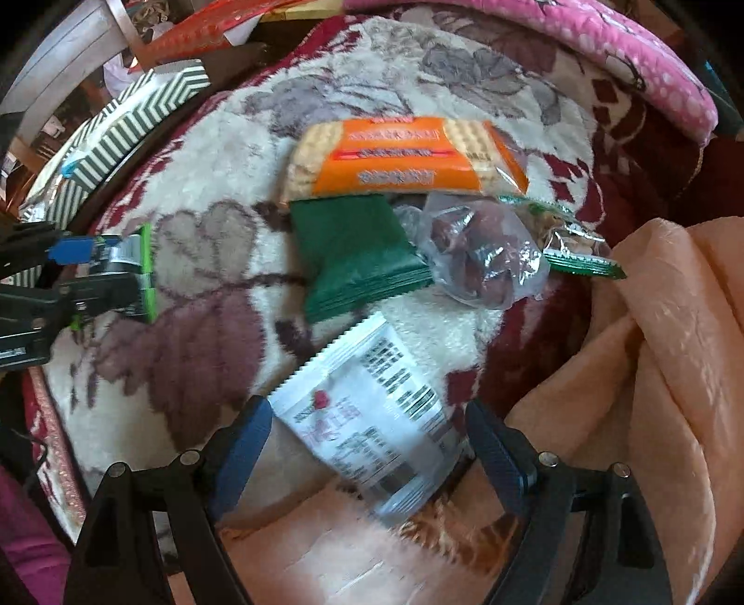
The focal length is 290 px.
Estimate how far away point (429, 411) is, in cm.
11.2
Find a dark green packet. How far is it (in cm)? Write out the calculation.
Position in the image: (358, 251)
Edge pixels: (303, 263), (414, 246)
Size in the image = sqrt((414 - 303)^2 + (263 - 246)^2) = 112 px
True size ≈ 4.8 cm
Depth = focal length * true size / size in the image = 290 * 4.8 / 112 = 12.4 cm
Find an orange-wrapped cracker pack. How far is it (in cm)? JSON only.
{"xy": [404, 157], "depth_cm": 11.5}
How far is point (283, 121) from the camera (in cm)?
16.4
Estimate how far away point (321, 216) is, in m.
0.13
